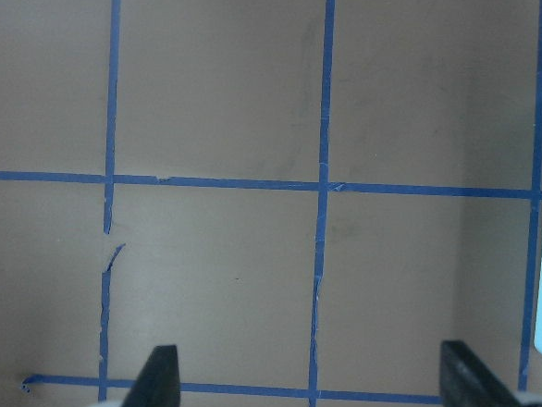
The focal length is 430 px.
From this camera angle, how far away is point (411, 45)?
0.47 meters

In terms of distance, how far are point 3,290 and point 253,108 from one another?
0.36 meters

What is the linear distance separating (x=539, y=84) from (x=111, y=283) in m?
0.54

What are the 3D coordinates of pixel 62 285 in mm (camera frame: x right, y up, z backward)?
(-244, -96, -507)

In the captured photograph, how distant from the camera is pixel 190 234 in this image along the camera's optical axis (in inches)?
19.55

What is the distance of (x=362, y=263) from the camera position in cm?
48.9

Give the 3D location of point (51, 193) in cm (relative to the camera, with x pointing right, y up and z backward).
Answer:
(-25.6, 1.1, -50.1)

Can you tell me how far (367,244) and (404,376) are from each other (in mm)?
158

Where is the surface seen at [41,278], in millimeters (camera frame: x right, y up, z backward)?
(-270, -88, -508)

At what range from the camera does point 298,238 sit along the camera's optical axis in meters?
0.49

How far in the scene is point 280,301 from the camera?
496mm

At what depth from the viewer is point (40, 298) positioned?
1.670 ft

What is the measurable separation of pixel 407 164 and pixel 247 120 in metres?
0.19

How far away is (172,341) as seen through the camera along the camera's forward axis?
504mm

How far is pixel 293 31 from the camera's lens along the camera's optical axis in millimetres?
478

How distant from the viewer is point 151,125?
19.34 inches

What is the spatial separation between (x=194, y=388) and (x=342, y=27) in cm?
45.0

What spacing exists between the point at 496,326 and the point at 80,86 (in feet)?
1.80

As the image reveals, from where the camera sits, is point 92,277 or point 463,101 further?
point 92,277
